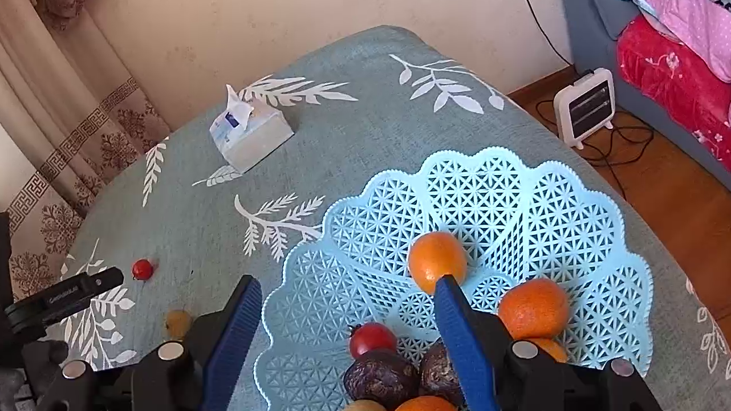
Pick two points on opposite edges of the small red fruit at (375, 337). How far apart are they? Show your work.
Actual size ≈ 2.7 cm
Edge pixels: (349, 342), (394, 335)
Apparent size = √((394 - 349)² + (342 - 335)²) = 46 px
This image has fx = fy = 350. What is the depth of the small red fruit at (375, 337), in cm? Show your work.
Depth = focal length × actual size / apparent size = 350 × 2.7 / 46 = 20.5 cm
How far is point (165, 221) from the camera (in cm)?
46.1
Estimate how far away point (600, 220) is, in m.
0.148
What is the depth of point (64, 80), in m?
0.698
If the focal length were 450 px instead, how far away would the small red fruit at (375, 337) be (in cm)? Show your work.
Depth = focal length × actual size / apparent size = 450 × 2.7 / 46 = 26.4 cm
